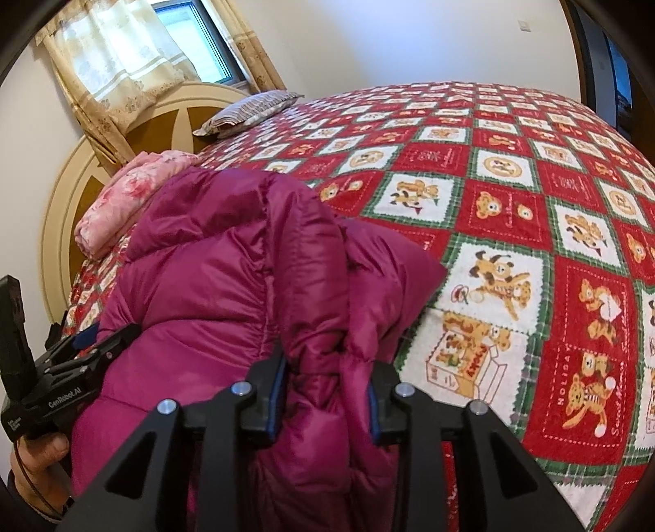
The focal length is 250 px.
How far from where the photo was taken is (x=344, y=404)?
0.081m

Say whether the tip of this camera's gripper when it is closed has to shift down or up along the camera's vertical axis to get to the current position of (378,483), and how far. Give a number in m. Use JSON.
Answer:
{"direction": "down", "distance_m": 0.041}

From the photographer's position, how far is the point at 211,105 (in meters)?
1.097

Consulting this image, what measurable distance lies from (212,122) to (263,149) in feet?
2.693

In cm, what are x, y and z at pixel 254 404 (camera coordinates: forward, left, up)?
(6.9, 2.0, -3.9)

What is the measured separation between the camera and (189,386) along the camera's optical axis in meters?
0.109

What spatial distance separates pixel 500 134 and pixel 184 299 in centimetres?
43.9

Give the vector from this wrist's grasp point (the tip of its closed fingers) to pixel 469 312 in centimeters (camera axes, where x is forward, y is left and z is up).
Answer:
(0.2, -9.1, 1.7)

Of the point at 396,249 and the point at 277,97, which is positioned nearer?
the point at 396,249

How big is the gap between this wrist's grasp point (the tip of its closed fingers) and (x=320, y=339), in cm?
4.1

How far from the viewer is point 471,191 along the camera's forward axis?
0.197 meters

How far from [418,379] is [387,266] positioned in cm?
6.5

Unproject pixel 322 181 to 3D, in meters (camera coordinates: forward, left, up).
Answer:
(0.292, -0.004, 0.123)

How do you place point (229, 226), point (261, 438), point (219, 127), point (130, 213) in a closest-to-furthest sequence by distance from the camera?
point (261, 438) < point (229, 226) < point (130, 213) < point (219, 127)

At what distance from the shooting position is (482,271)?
0.477 feet

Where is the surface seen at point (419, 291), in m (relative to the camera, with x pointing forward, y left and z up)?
(0.121, -0.052, -0.005)

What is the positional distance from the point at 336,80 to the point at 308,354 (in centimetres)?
220.4

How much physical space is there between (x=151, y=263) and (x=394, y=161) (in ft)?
0.923

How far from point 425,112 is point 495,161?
0.264m

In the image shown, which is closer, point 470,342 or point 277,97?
point 470,342

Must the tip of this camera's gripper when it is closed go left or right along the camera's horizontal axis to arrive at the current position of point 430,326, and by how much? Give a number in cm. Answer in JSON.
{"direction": "right", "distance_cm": 6.6}

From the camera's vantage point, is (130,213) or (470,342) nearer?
(470,342)

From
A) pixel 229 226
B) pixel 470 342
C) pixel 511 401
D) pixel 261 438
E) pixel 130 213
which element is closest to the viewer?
pixel 261 438

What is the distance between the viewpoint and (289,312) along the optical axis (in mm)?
97

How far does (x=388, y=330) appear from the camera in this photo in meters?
0.105

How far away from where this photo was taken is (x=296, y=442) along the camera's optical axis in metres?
0.073

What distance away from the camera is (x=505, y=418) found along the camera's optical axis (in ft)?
0.277
